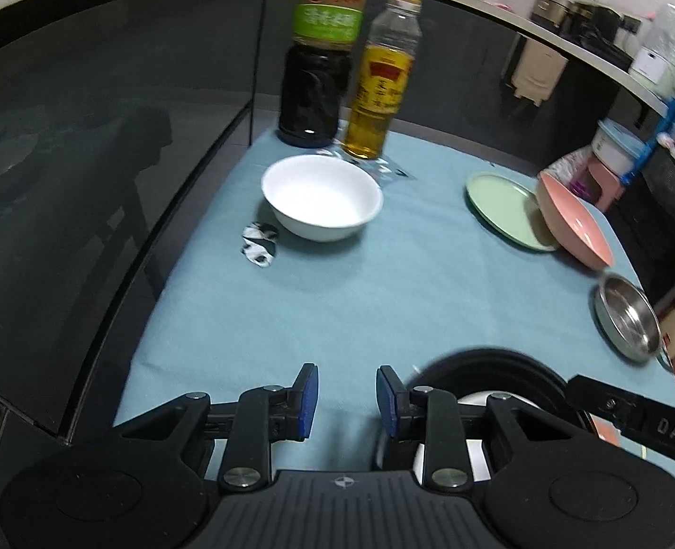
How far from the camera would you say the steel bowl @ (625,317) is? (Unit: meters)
0.327 meters
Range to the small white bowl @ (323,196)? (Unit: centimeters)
32.3 centimeters
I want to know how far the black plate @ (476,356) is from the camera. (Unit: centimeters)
20.0 centimeters
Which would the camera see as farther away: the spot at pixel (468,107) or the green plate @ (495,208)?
The spot at pixel (468,107)
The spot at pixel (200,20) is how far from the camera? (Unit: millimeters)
337 millimeters
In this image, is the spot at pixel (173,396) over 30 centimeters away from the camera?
No
